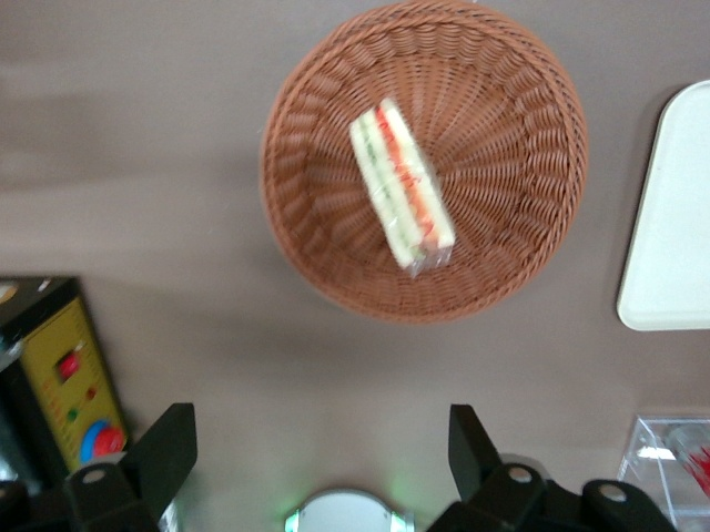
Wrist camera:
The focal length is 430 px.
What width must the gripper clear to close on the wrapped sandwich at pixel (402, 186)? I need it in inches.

2.1 in.

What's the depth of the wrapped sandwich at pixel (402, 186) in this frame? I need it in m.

0.354 m.

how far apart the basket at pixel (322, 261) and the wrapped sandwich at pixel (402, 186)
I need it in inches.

5.2 in.

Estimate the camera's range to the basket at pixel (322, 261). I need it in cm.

44.5 cm.

